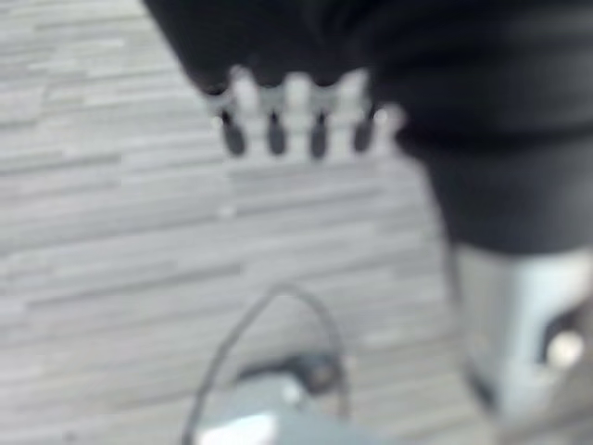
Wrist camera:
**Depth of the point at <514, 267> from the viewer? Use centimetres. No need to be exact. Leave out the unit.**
8

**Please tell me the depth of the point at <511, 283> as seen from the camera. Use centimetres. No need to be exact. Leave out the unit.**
8

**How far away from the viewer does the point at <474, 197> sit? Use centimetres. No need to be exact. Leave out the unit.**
7

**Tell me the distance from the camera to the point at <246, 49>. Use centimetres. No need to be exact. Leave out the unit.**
8

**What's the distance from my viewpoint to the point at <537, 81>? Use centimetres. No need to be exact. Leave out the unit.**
5

